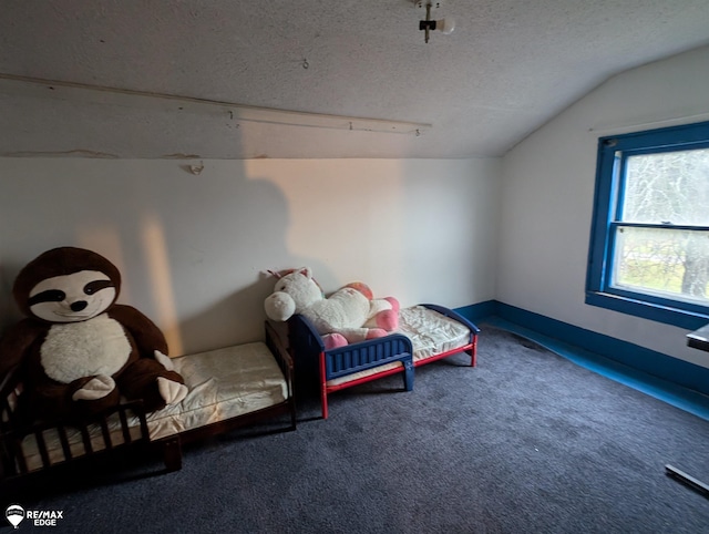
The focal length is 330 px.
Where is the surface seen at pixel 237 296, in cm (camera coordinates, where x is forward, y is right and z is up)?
(240, -84, -21)

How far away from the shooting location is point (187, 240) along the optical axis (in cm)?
220

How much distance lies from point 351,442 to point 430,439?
0.44m

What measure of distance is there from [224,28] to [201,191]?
1.10 m

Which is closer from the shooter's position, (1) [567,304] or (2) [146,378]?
(2) [146,378]

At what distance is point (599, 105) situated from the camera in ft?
8.29

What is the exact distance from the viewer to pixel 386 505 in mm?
1477

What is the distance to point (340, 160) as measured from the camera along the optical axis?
2.61 metres

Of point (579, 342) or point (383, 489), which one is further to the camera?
point (579, 342)

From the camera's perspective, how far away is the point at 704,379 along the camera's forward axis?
7.11ft

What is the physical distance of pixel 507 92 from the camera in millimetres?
2223

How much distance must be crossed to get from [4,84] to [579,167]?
138 inches

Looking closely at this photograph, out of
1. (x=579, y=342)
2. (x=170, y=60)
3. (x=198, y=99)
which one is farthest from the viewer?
(x=579, y=342)

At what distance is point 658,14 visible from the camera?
1659 mm

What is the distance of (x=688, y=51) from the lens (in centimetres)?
206

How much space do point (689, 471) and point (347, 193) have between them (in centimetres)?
254

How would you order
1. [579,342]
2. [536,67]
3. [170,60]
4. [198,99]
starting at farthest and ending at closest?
[579,342] > [536,67] > [198,99] > [170,60]

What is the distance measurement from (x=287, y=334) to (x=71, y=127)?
170 centimetres

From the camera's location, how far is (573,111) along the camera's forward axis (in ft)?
8.84

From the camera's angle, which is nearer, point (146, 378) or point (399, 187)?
point (146, 378)

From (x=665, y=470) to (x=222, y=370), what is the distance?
2.39 meters

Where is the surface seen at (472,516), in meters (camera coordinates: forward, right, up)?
(1.42, 0.50, -1.06)

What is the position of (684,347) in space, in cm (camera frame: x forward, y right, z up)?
(226, 223, -54)
